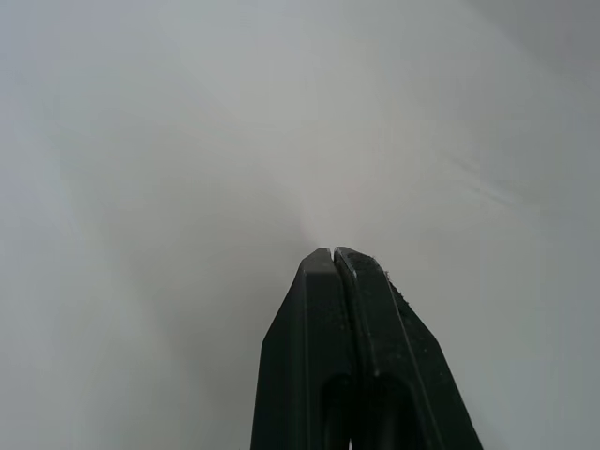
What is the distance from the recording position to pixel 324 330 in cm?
6.2

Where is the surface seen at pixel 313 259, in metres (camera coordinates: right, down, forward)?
(0.003, 0.007, 0.083)

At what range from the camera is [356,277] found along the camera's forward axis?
0.07m

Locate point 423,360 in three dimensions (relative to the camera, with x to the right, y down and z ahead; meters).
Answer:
(0.020, 0.022, 0.059)

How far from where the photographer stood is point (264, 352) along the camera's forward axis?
0.07m

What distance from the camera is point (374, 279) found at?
0.235ft

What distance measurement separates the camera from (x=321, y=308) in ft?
0.22

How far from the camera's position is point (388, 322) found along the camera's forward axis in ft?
0.20

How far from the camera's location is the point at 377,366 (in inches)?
2.20

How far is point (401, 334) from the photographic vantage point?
0.201 ft

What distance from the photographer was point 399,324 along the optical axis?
0.206ft
